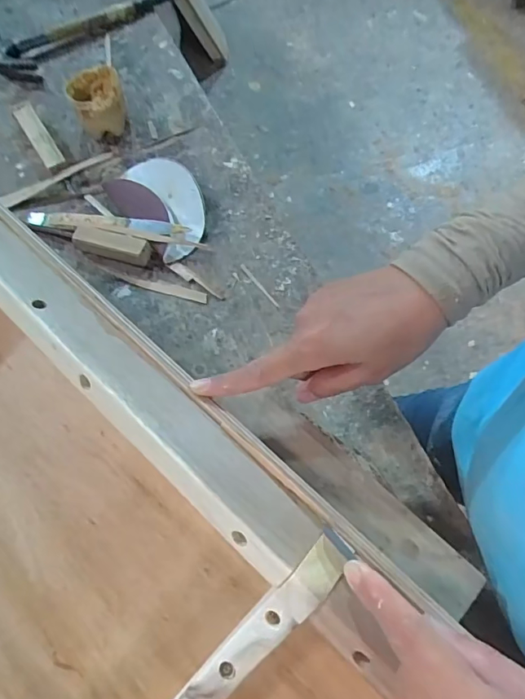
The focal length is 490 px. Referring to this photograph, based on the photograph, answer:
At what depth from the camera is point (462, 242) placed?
0.923 ft

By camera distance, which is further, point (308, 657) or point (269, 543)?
point (308, 657)

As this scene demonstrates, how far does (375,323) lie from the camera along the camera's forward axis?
282mm

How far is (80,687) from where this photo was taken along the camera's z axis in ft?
1.073

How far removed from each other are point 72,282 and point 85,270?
14.0 centimetres

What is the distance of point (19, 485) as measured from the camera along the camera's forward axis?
372 millimetres

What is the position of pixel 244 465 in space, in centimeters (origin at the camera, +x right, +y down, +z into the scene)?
(-1.0, 6.8, 28.5)

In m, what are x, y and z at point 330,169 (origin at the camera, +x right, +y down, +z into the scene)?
(0.227, -0.601, 1.618)

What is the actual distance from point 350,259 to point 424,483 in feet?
3.776

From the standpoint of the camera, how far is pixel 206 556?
327mm

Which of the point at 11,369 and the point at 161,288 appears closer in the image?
the point at 11,369

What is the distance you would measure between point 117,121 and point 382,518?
1.552 feet

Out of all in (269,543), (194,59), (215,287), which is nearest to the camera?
(269,543)

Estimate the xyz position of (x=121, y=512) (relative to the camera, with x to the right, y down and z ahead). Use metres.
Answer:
(-0.101, 0.117, 0.349)

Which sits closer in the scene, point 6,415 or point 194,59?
point 6,415

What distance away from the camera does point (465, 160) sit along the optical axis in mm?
1604

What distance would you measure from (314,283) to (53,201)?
0.932 ft

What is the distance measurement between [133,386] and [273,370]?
86 mm

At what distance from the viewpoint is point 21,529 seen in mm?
363

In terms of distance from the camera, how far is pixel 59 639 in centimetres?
33.8

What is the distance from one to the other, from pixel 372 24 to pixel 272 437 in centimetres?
218.8

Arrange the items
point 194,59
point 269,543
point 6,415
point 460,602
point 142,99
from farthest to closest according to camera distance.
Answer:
point 194,59 → point 142,99 → point 6,415 → point 460,602 → point 269,543

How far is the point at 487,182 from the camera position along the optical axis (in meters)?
1.537
